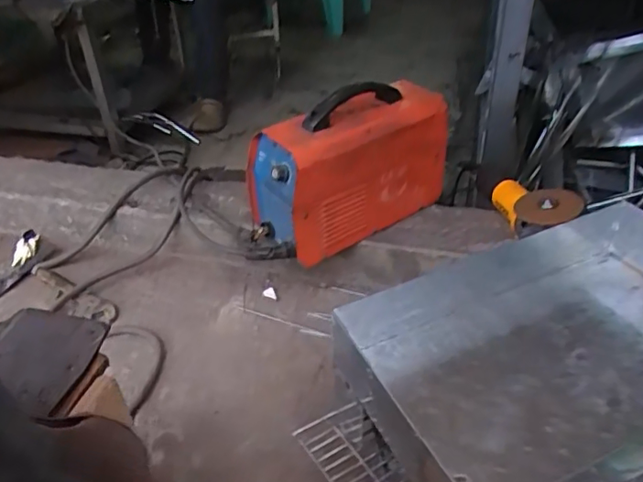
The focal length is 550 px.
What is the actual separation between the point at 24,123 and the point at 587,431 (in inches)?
86.11

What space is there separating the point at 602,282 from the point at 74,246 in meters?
0.976

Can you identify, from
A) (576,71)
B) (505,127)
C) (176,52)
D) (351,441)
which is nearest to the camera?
(351,441)

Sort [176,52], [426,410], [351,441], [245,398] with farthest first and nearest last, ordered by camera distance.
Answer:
1. [176,52]
2. [245,398]
3. [351,441]
4. [426,410]

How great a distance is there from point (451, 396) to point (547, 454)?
89 mm

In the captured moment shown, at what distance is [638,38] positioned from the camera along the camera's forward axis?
4.433 feet

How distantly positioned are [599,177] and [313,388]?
112.8 centimetres

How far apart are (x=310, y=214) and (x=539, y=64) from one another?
124.4 centimetres

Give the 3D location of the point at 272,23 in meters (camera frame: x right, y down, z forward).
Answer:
(-0.215, -0.954, 2.417)

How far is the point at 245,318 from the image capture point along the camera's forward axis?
96.1cm

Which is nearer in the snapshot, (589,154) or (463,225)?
(463,225)

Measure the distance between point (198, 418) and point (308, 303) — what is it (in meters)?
0.276

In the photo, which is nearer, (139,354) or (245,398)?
(245,398)

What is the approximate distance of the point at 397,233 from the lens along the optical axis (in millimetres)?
978

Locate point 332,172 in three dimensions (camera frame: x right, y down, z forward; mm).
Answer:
(17, -102, 823)

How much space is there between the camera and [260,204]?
0.938m

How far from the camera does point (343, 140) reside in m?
0.843

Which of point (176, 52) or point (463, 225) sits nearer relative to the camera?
point (463, 225)

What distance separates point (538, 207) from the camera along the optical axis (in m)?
0.859

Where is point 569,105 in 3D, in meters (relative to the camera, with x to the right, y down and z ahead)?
(0.717, -0.391, 1.596)

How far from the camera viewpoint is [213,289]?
1.044 meters

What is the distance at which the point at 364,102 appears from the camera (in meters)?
0.893

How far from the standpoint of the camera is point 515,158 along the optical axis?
52.05 inches
